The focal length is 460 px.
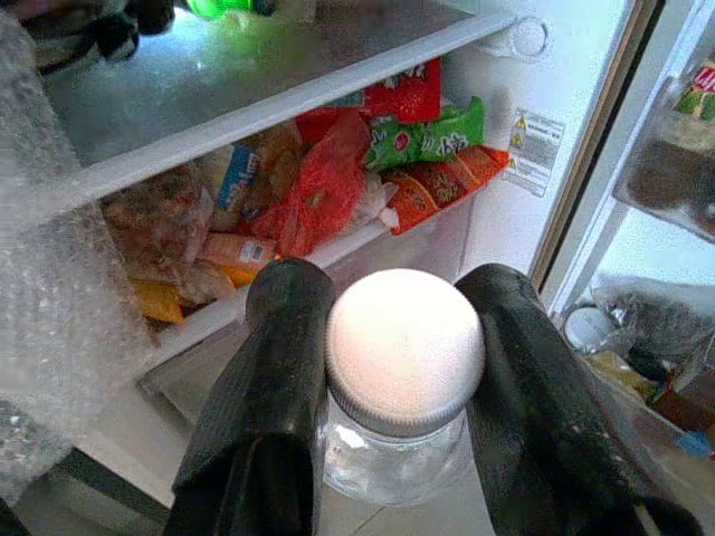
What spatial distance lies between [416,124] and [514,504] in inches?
22.62

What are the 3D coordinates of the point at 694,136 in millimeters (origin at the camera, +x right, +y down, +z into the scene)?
(298, -117, 413)

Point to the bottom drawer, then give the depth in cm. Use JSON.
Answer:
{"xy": [381, 251], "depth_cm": 66.5}

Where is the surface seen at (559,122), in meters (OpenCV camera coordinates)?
(0.251, -0.185, 0.587)

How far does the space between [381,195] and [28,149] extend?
40.2 cm

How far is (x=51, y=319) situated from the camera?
26.2 centimetres

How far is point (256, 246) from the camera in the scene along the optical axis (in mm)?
541

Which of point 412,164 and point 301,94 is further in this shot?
point 412,164

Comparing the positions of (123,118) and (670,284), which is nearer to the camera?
(123,118)

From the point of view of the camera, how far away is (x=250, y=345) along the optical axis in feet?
0.239

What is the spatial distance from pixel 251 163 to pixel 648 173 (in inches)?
17.21

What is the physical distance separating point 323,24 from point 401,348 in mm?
584

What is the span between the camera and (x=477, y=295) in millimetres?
89

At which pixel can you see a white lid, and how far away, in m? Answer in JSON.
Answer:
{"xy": [404, 335], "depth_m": 0.076}

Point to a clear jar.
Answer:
[396, 447]

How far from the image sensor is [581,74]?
536 millimetres

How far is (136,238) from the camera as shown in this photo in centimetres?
42.1

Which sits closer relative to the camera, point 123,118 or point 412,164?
point 123,118

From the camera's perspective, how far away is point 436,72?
1.843 feet

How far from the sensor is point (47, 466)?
272mm
